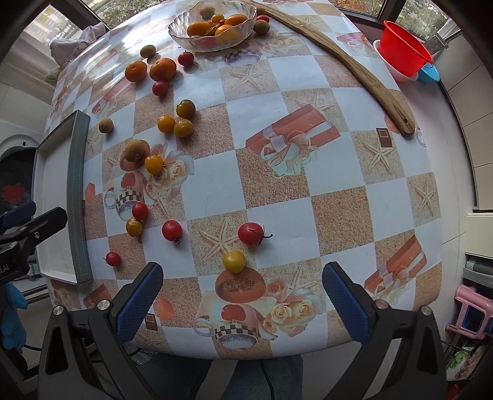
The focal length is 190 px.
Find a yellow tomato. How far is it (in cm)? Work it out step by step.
Location: (233, 260)
Opposite edges: (227, 253), (242, 269)
Size in the image = √((242 − 227)² + (269 − 253)²) = 22 px
True size ≈ 2.1 cm
Distance = focal length × true size ÷ size in the image = 190 × 2.1 ÷ 22 = 18.1 cm
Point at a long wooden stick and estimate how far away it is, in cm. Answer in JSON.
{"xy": [384, 93], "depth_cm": 15.6}
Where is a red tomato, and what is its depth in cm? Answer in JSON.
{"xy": [172, 230], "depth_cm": 18.4}
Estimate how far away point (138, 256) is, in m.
0.206
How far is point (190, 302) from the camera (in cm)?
19.4
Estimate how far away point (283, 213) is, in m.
0.185
